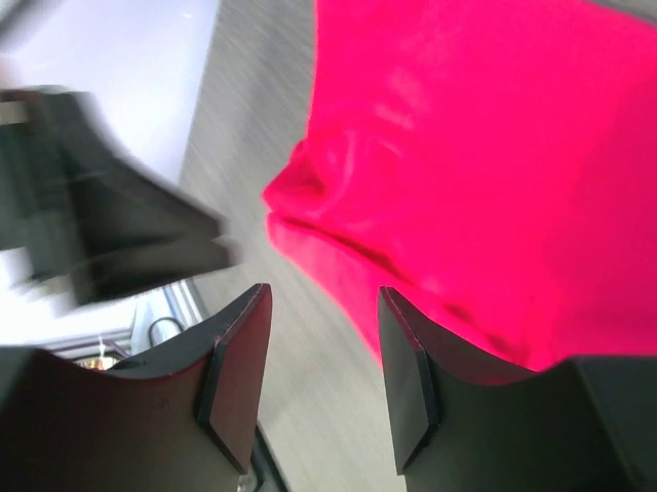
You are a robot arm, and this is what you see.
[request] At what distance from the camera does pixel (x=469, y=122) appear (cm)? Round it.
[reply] approx. 19 cm
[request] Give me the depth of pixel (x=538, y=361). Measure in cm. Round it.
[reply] approx. 17 cm
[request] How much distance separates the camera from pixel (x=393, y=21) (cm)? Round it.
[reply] approx. 21 cm
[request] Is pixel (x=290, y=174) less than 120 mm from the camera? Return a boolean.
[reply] false
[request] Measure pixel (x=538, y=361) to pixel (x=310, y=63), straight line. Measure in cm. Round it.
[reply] approx. 24 cm
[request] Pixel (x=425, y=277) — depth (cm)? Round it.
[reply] approx. 21 cm
